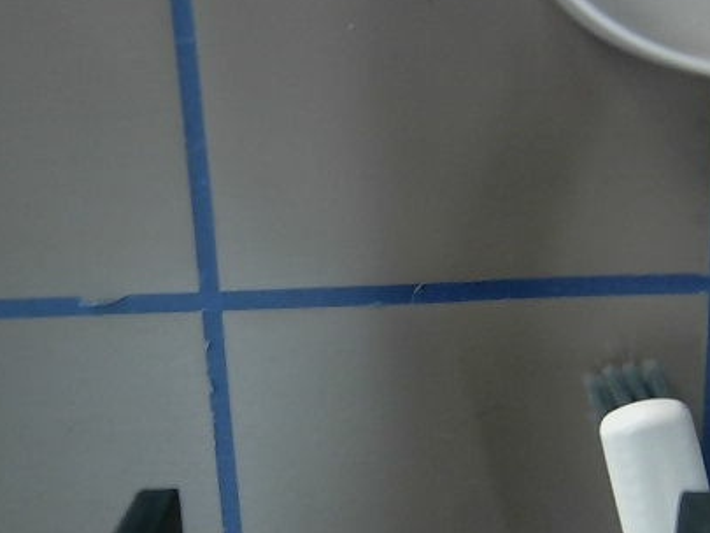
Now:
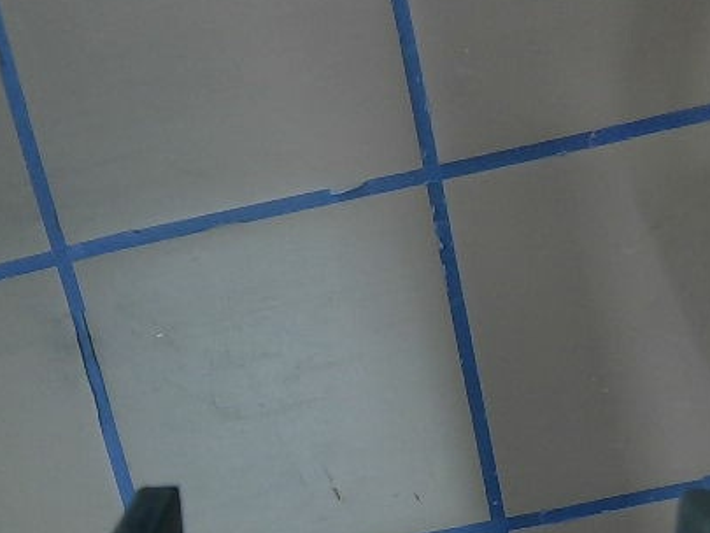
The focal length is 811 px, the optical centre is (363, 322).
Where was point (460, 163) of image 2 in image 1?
[246, 295]
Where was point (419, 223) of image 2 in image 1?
[188, 358]
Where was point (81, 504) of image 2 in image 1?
out of view
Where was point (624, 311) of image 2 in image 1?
[429, 506]
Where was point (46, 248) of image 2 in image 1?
out of view
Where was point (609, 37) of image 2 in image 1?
[461, 167]
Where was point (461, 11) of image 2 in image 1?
[272, 105]
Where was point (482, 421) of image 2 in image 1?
out of view
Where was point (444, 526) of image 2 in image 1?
out of view
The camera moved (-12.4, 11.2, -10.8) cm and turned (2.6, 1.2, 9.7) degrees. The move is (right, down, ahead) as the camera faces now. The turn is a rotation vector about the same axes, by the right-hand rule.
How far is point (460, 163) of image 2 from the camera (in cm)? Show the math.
In image 1: (246, 295)
Lens distortion: small
With the camera's turn undone = (246, 295) rotated by (-2.6, -1.2, -9.7) degrees = (229, 353)
Shift in x = 229 − 460 = -231 px
Pixels from centre = 229 − 363 = -134 px
Depth = (focal length × move right − pixels from centre × move ahead) / shift = (811 × (-12.4) − (-134) × (-10.8)) / (-231) = (-10056.4 − 1447.2) / (-231) = -11503.6 / (-231) = 49.8 cm
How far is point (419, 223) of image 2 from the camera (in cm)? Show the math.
In image 1: (188, 358)
Lens distortion: small
With the camera's turn undone = (188, 358) rotated by (-2.6, -1.2, -9.7) degrees = (181, 426)
Shift in x = 181 − 419 = -238 px
Pixels from centre = 181 − 363 = -182 px
Depth = (focal length × move right − pixels from centre × move ahead) / shift = (811 × (-12.4) − (-182) × (-10.8)) / (-238) = (-10056.4 − 1965.6) / (-238) = -12022 / (-238) = 50.5 cm
